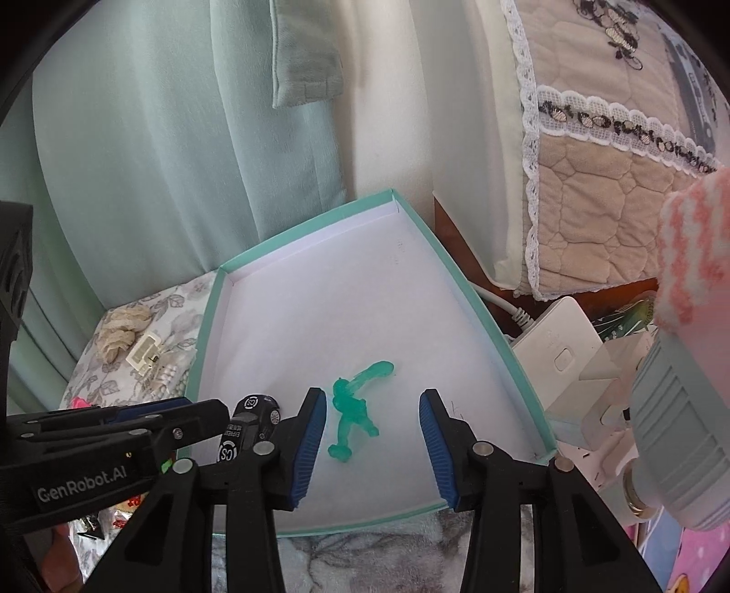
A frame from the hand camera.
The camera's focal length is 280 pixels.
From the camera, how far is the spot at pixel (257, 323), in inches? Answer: 10.2 in from the camera.
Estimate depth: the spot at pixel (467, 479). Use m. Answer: The camera is 0.066 m from the spot at pixel (467, 479).
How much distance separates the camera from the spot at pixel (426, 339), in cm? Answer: Approximately 18.9 cm.
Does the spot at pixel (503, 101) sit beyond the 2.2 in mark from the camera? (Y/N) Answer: Y
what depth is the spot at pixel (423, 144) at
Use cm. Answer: About 30.4 cm from the camera.
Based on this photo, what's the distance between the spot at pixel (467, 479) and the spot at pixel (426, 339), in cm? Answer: Close to 12.8 cm.
